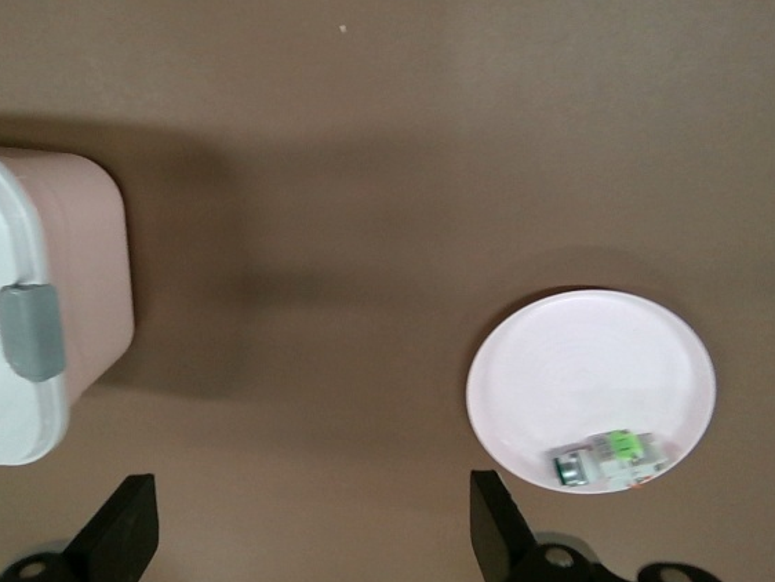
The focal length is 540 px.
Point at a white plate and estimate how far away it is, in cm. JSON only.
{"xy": [586, 362], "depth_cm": 42.9}
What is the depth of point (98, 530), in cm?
11.8
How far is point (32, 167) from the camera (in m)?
0.371
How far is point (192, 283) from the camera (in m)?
0.485
